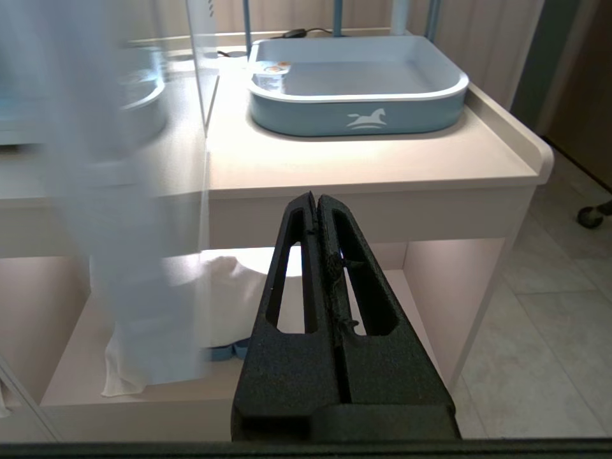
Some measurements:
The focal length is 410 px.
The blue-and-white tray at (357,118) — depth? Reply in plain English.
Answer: Measured from the camera, the blue-and-white tray at (357,118) is 23.4 inches away.
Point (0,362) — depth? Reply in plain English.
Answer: Measured from the camera, point (0,362) is 27.3 inches away.
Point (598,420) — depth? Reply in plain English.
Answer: Measured from the camera, point (598,420) is 48.8 inches away.
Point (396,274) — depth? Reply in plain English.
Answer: Measured from the camera, point (396,274) is 42.6 inches away.
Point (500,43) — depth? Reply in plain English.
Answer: Measured from the camera, point (500,43) is 42.9 inches away.
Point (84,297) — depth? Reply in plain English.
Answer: Measured from the camera, point (84,297) is 38.3 inches away.
